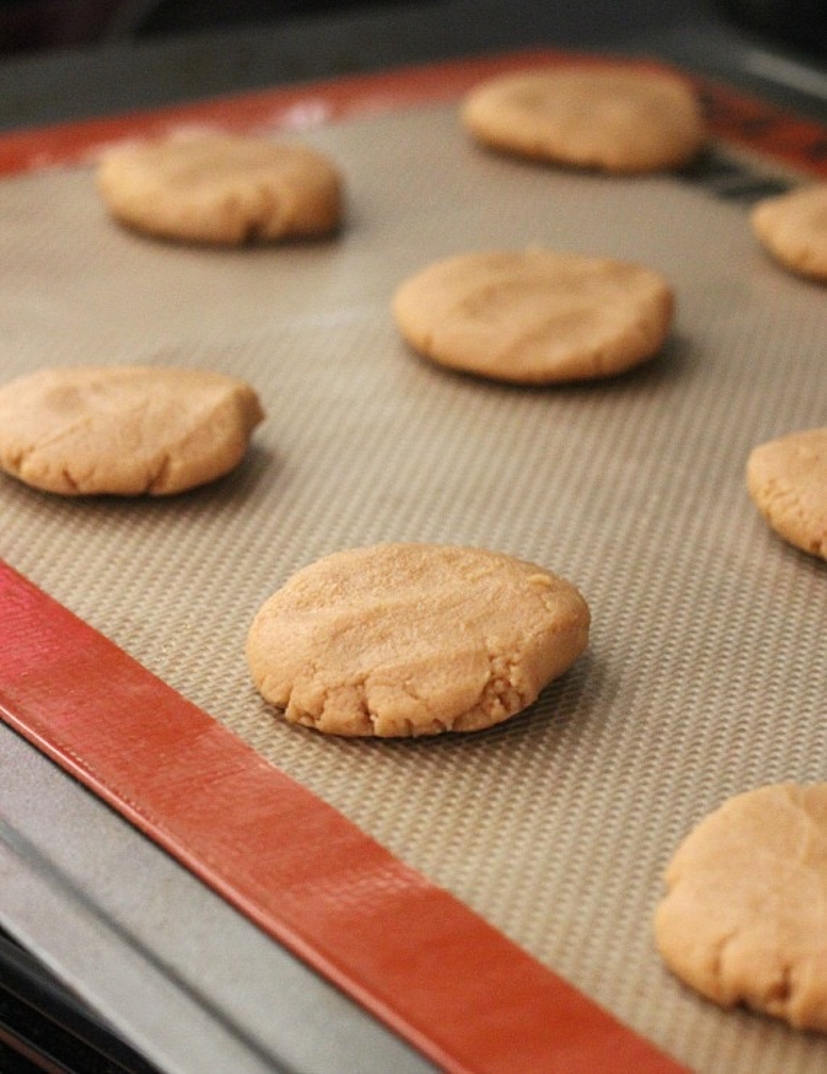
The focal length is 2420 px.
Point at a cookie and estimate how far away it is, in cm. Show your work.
Pixel: (412, 639)
Opposite edges: (247, 656), (586, 624)
Span in the image = sqrt((586 - 247)^2 + (656 - 624)^2) = 341 px
Real span: about 6.3 cm
Depth = focal length * real span / span in the image = 2420 * 6.3 / 341 = 44.7 cm
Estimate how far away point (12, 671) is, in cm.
45.3
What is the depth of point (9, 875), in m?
0.40
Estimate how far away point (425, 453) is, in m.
0.54
